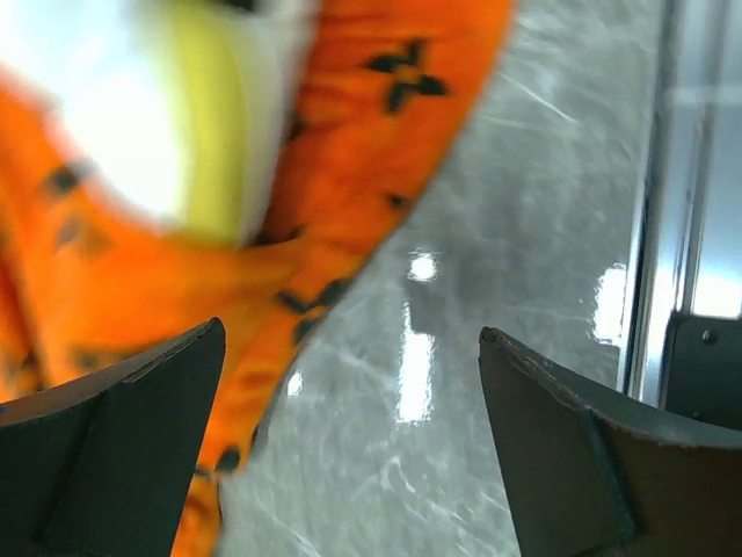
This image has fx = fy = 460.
[request] If the robot must leave behind whichever item appears nearer the top of the photo, which of the pillowcase at (174, 290) or the rail at (661, 197) does it take?
[reply] the pillowcase
[request] If this image is rotated 90 degrees clockwise, would the pillowcase at (174, 290) end up below or above the gripper?
[reply] above
[request] From the camera's view, the rail at (661, 197) is not on which side of the pillowcase at (174, 290): right or left?
[reply] left
[request] If the robot grabbed at the view's centre and missed the rail at (661, 197), on which side of the rail at (661, 197) did that attempt land, right or left?
[reply] left
